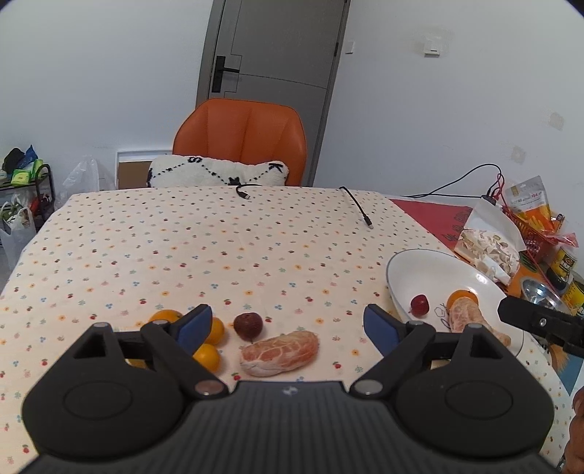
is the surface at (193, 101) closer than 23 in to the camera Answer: No
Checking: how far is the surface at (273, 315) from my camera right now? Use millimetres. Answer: 263 mm
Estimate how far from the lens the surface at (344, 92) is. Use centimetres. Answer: 152.4 cm
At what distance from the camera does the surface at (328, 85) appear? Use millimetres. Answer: 1612 mm
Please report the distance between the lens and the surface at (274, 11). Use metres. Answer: 1.207 m
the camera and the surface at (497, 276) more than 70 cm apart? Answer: No
